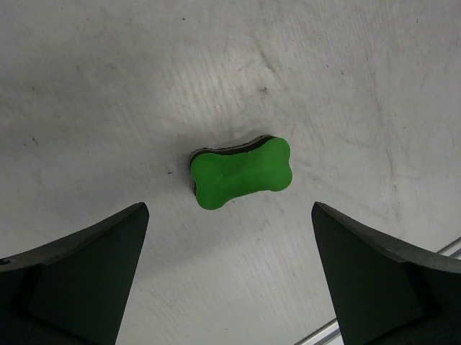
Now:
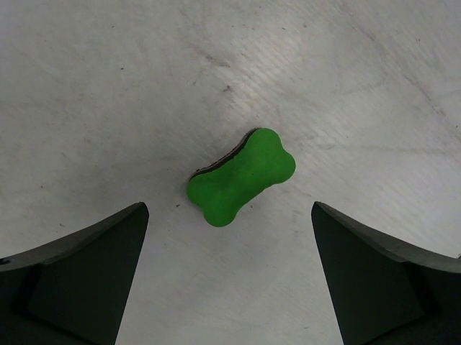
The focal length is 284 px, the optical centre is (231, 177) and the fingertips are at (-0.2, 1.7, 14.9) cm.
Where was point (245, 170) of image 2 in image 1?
[252, 167]
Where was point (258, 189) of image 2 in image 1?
[254, 189]
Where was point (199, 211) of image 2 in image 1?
[189, 187]
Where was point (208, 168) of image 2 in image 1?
[217, 151]
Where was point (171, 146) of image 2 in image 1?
[191, 115]
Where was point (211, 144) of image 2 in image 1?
[227, 130]
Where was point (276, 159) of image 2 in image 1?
[280, 169]
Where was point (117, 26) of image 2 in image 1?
out of view
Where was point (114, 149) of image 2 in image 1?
[136, 89]
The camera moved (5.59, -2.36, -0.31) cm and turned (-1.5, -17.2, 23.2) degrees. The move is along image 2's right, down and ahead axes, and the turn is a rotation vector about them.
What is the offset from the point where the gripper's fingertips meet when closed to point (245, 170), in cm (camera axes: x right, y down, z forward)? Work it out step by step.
Match in image 1: (252, 167)
Lens distortion: small
Corrected for the turn = (252, 167) rotated by (1.5, 17.2, -23.2) degrees = (332, 133)
Shift in x = 332 - 245 = 87 px
Pixels from centre = 332 - 231 = 101 px
Depth = (focal length · move right - pixels from centre · move ahead) / shift = (284 · 5.59 - 101 · (-0.31)) / 87 = (1587.56 - (-31.31)) / 87 = 1618.87 / 87 = 18.6 cm
Right of the camera = (x - centre x) · depth / focal length = (245 - 231) · 18.6 / 284 = 0.9 cm
Down from the camera = (y - centre y) · depth / focal length = (170 - 177) · 18.6 / 284 = -0.5 cm
From the fingertips = (right, down, depth) - fingertips = (0.9, -0.5, 18.6) - (-0.2, 1.7, 14.9) = (1.1, -2.2, 3.7) cm
Between the fingers? no
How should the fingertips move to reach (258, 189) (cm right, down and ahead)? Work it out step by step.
Match in image 1: (254, 189)
Lens distortion: small
Corrected for the turn = (254, 189) rotated by (1.5, 17.2, -23.2) degrees = (344, 154)
Shift in x = 344 - 258 = 86 px
Pixels from centre = 344 - 231 = 113 px
Depth = (focal length · move right - pixels from centre · move ahead) / shift = (284 · 5.59 - 113 · (-0.31)) / 86 = (1587.56 - (-35.03)) / 86 = 1622.59 / 86 = 18.9 cm
Right of the camera = (x - centre x) · depth / focal length = (258 - 231) · 18.9 / 284 = 1.8 cm
Down from the camera = (y - centre y) · depth / focal length = (189 - 177) · 18.9 / 284 = 0.8 cm
From the fingertips = (right, down, depth) - fingertips = (1.8, 0.8, 18.9) - (-0.2, 1.7, 14.9) = (2.0, -0.9, 4.0) cm
Between the fingers? no
